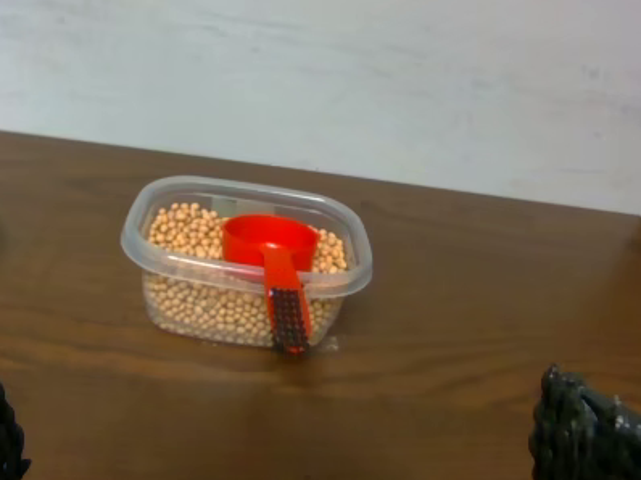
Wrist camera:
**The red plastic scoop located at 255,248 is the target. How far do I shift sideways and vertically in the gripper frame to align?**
8 mm left and 66 mm down

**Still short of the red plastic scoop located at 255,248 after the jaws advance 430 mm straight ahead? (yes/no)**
No

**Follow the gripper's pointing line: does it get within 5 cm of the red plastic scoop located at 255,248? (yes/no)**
No

